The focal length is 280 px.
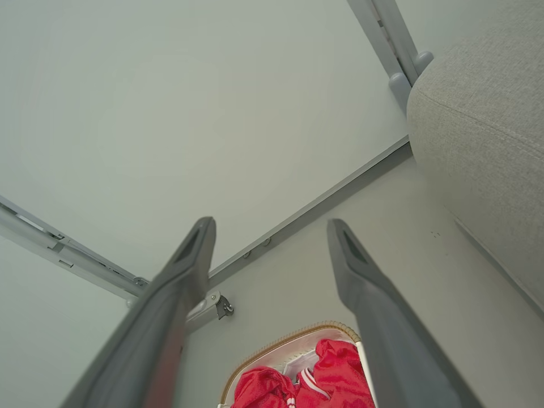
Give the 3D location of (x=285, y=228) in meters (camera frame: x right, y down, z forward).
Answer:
(0.046, 0.083, 0.957)

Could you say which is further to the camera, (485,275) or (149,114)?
(149,114)

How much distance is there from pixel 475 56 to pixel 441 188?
7.23 inches

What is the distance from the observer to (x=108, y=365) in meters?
0.058

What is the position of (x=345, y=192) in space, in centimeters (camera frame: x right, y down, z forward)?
(22.5, -3.5, 86.3)

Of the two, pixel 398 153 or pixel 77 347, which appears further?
pixel 398 153

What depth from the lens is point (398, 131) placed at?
2.356 ft

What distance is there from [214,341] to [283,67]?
784 mm

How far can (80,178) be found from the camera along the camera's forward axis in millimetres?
712

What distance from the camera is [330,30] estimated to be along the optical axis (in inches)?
22.97

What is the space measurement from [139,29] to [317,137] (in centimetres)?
45.9

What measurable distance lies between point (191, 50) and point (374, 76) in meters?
0.412

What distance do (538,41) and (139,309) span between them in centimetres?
38.8

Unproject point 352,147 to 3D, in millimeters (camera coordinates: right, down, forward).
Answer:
(212, -148, 735)

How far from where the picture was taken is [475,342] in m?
0.434

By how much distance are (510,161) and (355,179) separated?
2.046 feet

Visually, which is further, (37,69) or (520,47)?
(37,69)

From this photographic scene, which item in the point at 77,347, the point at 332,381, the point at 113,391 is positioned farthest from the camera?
the point at 77,347

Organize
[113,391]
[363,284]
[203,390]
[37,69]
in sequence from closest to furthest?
[113,391]
[363,284]
[37,69]
[203,390]

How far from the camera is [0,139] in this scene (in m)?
0.630

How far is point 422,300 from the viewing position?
527mm

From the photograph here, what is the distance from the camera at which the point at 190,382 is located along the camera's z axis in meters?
0.795

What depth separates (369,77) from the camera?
25.21 inches
